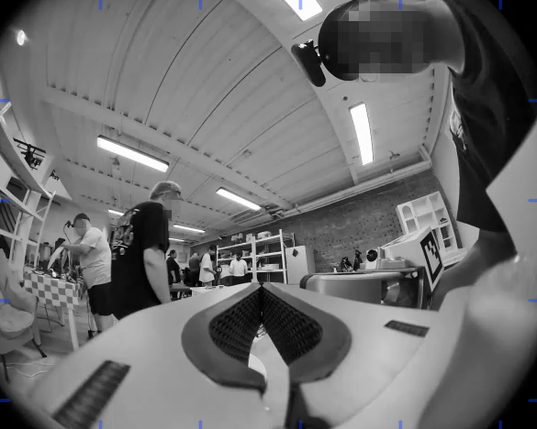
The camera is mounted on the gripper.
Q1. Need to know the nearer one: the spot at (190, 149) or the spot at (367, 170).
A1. the spot at (190, 149)

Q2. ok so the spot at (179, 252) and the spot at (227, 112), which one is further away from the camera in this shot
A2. the spot at (179, 252)

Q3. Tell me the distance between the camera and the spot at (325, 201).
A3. about 3.51m

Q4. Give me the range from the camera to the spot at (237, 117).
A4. about 1.67m

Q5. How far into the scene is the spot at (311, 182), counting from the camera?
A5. about 3.35m

